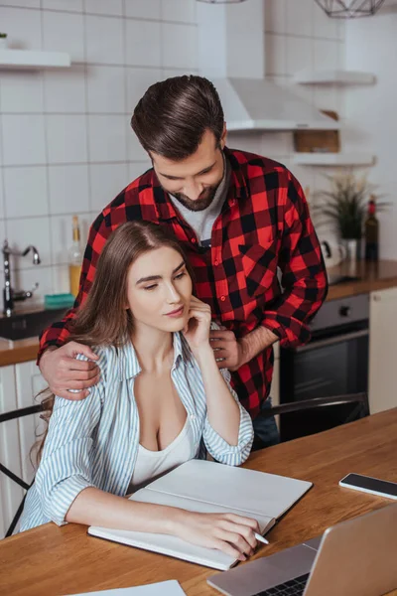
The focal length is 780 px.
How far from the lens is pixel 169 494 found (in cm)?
146

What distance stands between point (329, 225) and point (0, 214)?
1892mm

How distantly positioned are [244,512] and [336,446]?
0.42 m

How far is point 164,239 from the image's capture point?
1.67 metres

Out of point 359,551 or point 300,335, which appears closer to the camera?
point 359,551

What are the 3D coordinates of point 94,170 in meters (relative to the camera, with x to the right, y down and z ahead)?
(-0.43, -0.53, 3.23)

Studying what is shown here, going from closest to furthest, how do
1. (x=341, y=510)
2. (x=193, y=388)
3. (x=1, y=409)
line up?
(x=341, y=510) < (x=193, y=388) < (x=1, y=409)

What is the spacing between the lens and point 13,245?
9.93 ft

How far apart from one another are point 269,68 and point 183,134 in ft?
7.87

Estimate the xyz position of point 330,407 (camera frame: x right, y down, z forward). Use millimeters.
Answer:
(610, 508, 3611)

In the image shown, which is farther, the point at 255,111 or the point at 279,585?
the point at 255,111

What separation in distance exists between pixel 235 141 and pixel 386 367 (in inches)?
51.0

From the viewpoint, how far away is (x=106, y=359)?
64.5 inches

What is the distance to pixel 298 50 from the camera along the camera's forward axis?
155 inches

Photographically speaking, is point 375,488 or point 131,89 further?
point 131,89

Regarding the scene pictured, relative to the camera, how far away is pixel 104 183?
3271 mm

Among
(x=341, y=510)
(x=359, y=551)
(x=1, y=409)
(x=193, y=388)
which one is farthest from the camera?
(x=1, y=409)

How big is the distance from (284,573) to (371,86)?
3.35m

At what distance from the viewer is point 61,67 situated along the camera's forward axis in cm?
284

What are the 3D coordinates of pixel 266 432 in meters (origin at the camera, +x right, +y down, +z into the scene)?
(0.18, 0.36, 2.07)

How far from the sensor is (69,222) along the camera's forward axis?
318cm

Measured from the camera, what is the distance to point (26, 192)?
3.03 m

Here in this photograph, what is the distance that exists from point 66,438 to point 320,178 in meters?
2.92
